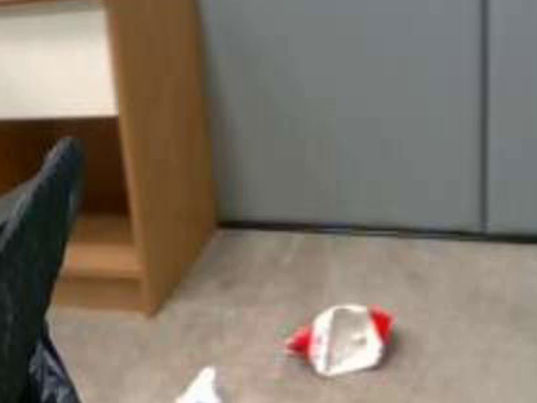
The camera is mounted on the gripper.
The overall length of the red-and-white packet at column 345, row 340 works out to 0.15 m.
The range from the camera to the red-and-white packet at column 345, row 340 is 0.92 m.
